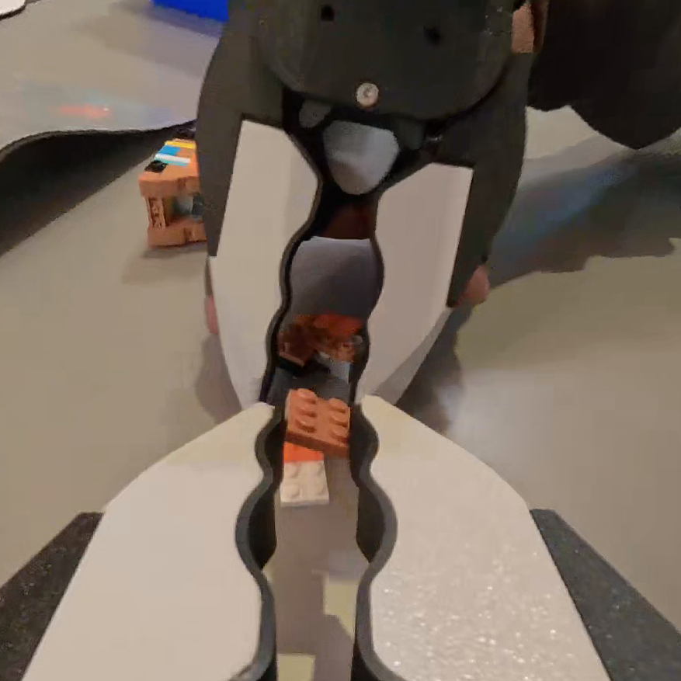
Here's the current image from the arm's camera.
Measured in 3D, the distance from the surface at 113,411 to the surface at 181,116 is 23.6 cm.
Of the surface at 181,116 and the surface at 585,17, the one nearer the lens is the surface at 585,17.
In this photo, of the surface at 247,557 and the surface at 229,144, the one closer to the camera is the surface at 247,557.
